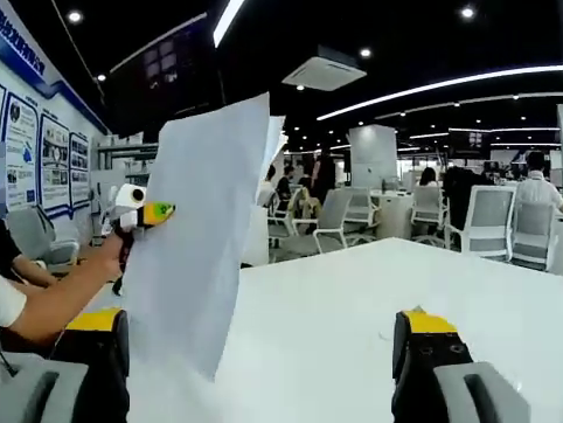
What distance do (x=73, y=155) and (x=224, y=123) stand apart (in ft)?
12.759

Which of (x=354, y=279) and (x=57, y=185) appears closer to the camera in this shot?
(x=354, y=279)

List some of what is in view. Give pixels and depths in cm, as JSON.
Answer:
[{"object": "white table", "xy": [354, 307], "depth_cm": 48.3}]

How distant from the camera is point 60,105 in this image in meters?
1.946

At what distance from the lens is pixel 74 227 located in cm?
262.5

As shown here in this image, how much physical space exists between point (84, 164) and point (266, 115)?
4.496m

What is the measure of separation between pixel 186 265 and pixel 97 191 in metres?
4.662

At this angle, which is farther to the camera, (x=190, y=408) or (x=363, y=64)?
(x=363, y=64)

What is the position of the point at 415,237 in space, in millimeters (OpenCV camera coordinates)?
(2193, 438, 3587)

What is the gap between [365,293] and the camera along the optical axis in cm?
54.1

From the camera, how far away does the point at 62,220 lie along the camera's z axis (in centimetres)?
222.9

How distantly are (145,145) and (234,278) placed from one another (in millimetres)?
5016

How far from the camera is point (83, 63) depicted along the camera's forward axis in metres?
2.167

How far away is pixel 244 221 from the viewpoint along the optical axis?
21.8cm

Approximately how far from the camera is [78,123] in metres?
2.731

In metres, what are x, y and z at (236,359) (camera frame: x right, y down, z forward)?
(-0.065, 0.230, 0.328)

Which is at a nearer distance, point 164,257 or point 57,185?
point 164,257

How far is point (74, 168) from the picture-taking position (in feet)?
8.763
